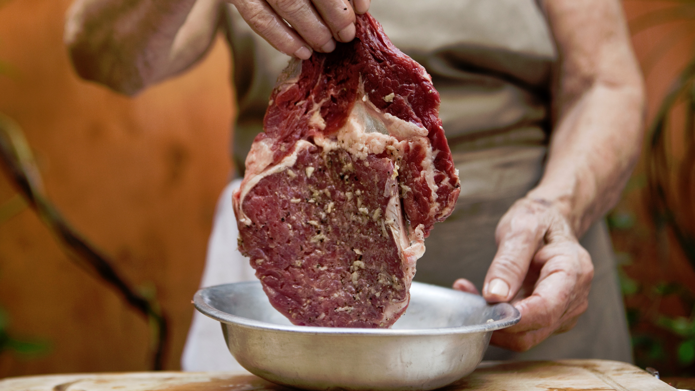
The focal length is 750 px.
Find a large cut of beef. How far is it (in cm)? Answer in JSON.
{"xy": [347, 184], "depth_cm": 59.8}
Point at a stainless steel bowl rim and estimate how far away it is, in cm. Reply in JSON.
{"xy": [354, 331], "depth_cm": 50.8}
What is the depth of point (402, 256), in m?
0.58
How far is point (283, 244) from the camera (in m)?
0.61
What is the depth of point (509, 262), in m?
0.65
